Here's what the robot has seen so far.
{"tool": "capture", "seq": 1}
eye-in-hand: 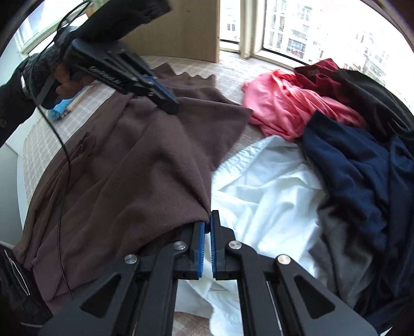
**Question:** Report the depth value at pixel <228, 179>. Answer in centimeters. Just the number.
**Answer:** 18.5

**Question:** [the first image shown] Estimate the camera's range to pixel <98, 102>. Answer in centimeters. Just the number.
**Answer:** 31.8

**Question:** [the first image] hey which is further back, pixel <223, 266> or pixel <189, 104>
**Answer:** pixel <189, 104>

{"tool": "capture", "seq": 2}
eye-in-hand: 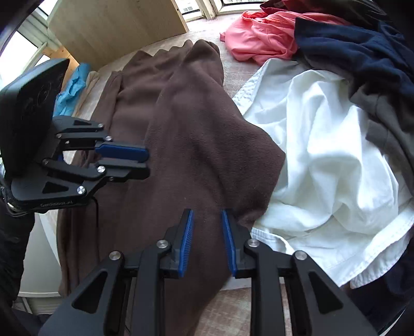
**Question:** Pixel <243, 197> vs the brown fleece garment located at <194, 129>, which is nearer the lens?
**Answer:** pixel <243, 197>

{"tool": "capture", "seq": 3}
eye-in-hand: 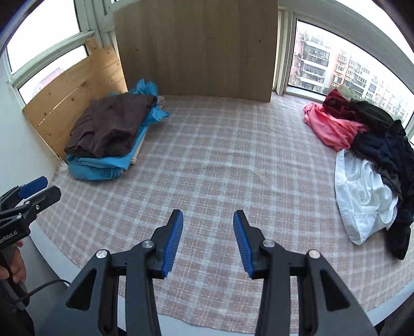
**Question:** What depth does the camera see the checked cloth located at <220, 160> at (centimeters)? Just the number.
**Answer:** 29.3

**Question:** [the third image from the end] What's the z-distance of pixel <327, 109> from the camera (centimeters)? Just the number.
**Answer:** 16.3

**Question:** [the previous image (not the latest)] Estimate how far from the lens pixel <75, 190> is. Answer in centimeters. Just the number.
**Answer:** 8.4

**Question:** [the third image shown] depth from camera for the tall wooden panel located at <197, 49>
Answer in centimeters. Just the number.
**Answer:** 33.5

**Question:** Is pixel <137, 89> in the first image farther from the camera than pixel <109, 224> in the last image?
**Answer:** No

